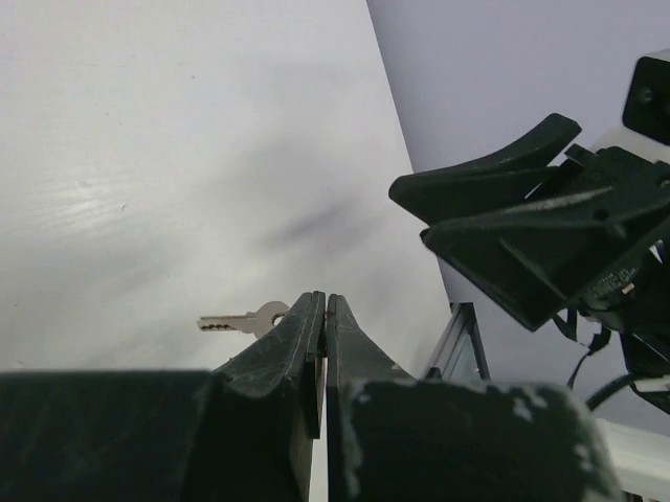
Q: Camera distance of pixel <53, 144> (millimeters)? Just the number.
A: 203
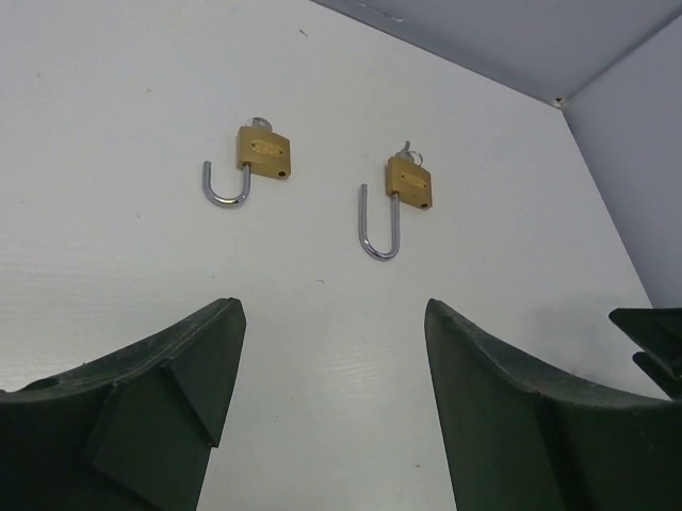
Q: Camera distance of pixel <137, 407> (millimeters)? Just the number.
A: 77
